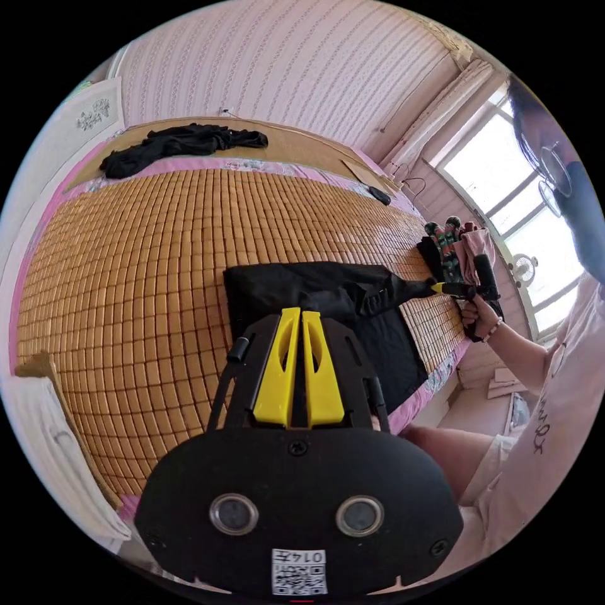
Please tell me the depth of the surface at (188,422) as seen from the camera. Roughly is fine. Say it as you would aloud.
two hundred thirty-three millimetres
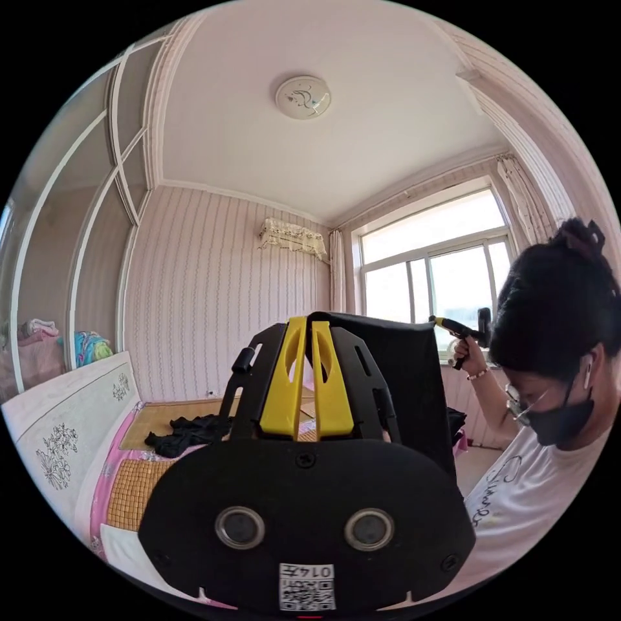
Please tell me the depth of the surface at (188,275) as seen from the camera. Roughly is fine. Say it as you would aloud.
one thousand seven hundred thirty-six millimetres
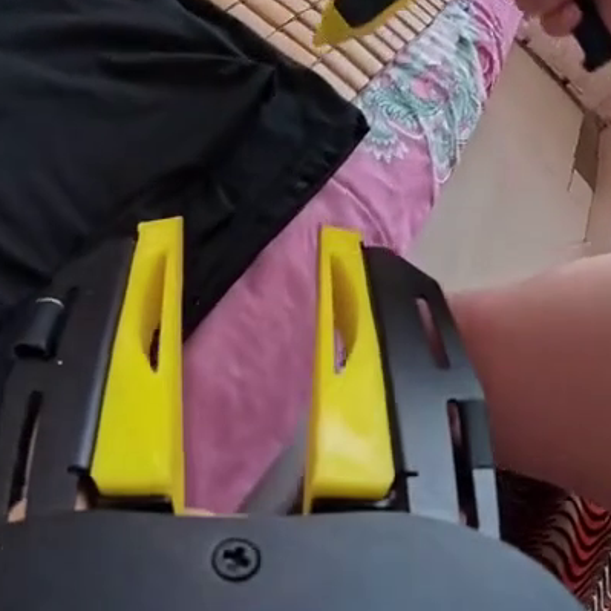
Please tell me the depth of the surface at (510,92) as seen from the camera. Roughly is fine. Say it as you would aloud.
one thousand four hundred fifty-seven millimetres
